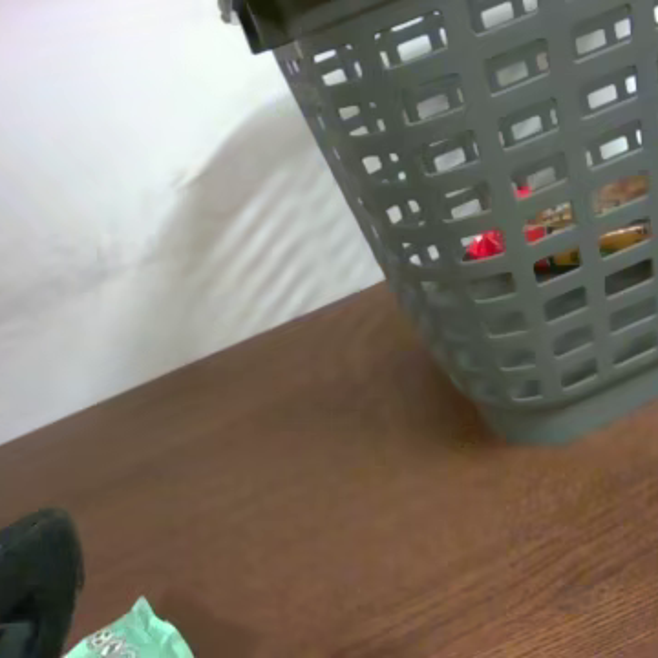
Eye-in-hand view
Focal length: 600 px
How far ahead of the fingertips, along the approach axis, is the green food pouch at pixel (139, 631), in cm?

~13.8 centimeters

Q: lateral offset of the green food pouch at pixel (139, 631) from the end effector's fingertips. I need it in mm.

133 millimeters left

